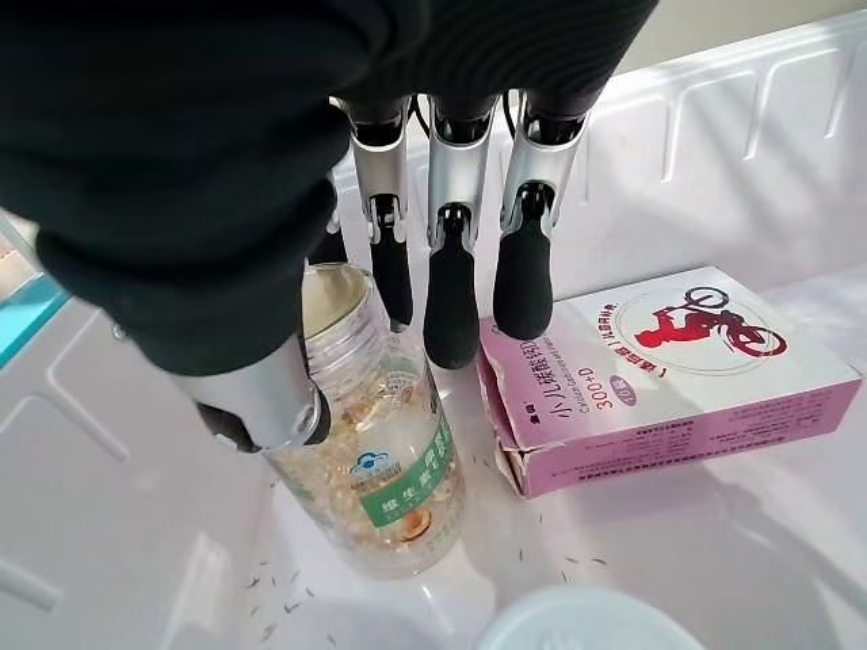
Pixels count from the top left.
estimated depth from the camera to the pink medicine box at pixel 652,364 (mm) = 149
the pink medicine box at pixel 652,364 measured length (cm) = 11
